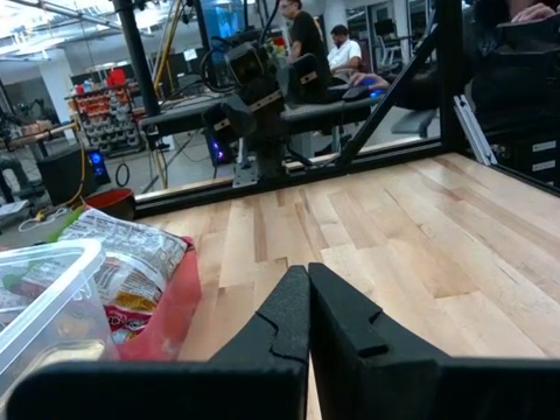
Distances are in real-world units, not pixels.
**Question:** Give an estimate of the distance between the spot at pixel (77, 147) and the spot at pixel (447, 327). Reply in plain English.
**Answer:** The real-world distance between the spot at pixel (77, 147) and the spot at pixel (447, 327) is approximately 514.2 cm.

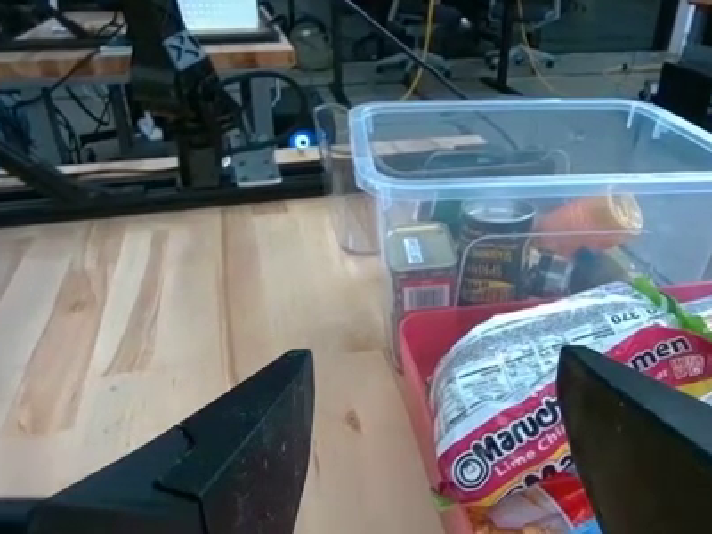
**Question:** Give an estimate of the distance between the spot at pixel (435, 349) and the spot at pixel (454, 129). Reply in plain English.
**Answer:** The real-world distance between the spot at pixel (435, 349) and the spot at pixel (454, 129) is approximately 20.4 cm.

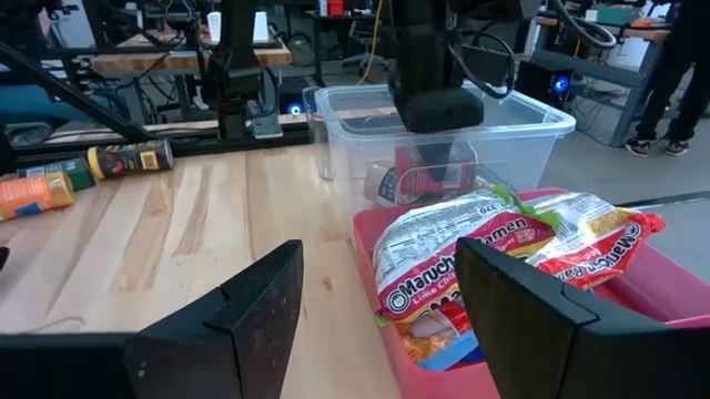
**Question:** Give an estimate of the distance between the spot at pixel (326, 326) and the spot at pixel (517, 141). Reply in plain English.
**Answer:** The real-world distance between the spot at pixel (326, 326) and the spot at pixel (517, 141) is approximately 24.9 cm.

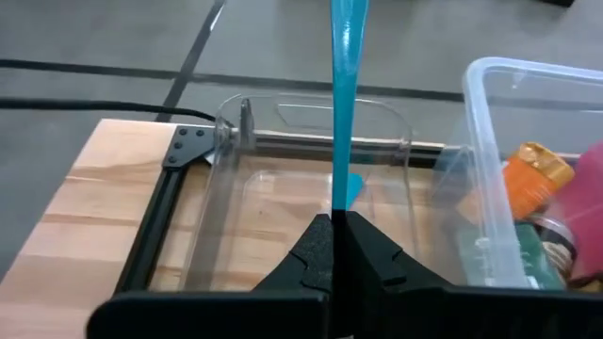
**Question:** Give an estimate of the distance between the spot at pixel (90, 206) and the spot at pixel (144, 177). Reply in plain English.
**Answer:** The real-world distance between the spot at pixel (90, 206) and the spot at pixel (144, 177) is approximately 6.0 cm.

